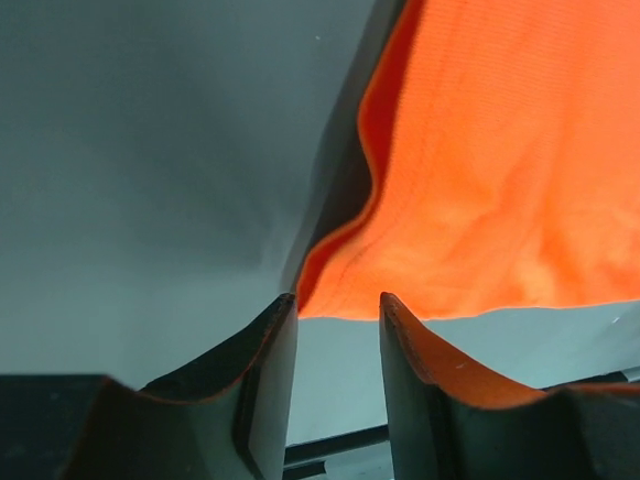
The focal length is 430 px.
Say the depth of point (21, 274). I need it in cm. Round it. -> 13 cm
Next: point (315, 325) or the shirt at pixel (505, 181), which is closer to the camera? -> the shirt at pixel (505, 181)
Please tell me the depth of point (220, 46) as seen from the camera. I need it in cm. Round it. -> 10 cm
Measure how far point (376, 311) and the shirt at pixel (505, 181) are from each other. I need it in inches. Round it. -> 3 in
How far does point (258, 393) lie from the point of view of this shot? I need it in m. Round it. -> 0.08 m
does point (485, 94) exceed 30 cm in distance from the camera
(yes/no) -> no
